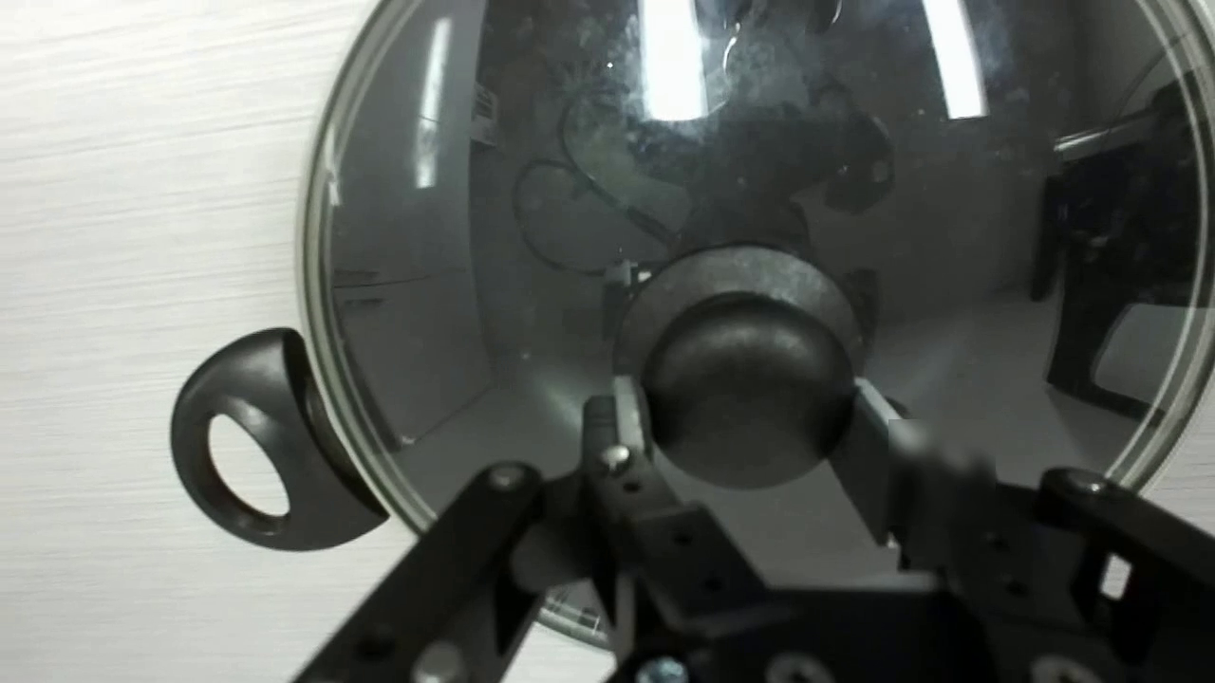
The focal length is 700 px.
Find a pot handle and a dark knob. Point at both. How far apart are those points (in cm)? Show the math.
Pot handle: pixel (313, 466), depth ~ 24.5 cm
Dark knob: pixel (749, 333), depth ~ 15.3 cm
Offset in the image plane ~ 14.2 cm
Depth offset = 24.5 - 15.3 = 9.2 cm
Distance = sqrt(offset in the image plane**2 + depth offset**2) = sqrt(14.2**2 + 9.2**2) = 16.9 cm
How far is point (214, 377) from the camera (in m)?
0.237
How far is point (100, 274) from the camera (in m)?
0.344
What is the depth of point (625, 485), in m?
0.118
